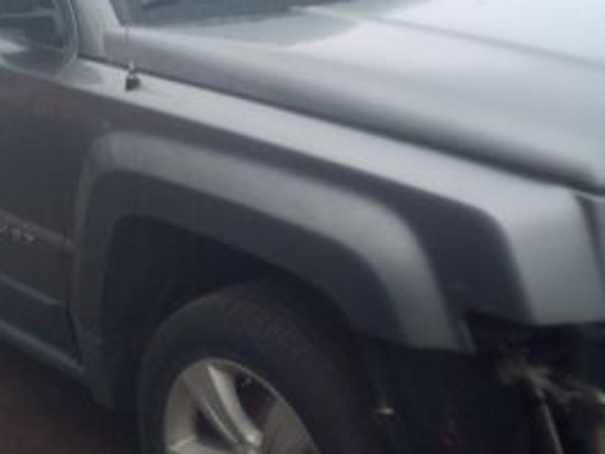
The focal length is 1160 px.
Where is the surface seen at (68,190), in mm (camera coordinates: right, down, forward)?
(-579, -90, 2848)

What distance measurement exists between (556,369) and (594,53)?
2.27ft

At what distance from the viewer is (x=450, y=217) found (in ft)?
6.58

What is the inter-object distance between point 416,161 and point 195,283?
0.85 meters

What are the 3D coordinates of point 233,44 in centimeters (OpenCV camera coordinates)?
(-15, -41, 255)

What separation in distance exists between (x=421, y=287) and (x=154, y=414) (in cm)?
100

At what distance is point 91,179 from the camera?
2.72m

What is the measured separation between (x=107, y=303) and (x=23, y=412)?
113 cm

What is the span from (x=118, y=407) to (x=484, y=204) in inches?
55.1

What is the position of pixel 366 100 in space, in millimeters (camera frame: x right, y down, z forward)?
(124, -244, 2239)

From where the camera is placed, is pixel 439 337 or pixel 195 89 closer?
pixel 439 337

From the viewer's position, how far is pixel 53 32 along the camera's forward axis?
2.82 metres

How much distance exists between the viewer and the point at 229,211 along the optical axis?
2.35 meters

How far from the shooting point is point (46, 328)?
3155 mm

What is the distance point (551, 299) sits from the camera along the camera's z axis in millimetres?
1934

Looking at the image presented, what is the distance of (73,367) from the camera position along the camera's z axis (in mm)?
3087

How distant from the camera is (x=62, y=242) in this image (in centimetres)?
294

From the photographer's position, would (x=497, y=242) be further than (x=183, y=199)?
No

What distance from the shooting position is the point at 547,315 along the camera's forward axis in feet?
6.33

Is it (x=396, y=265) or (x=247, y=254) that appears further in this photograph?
(x=247, y=254)

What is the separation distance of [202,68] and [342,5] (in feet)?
1.64
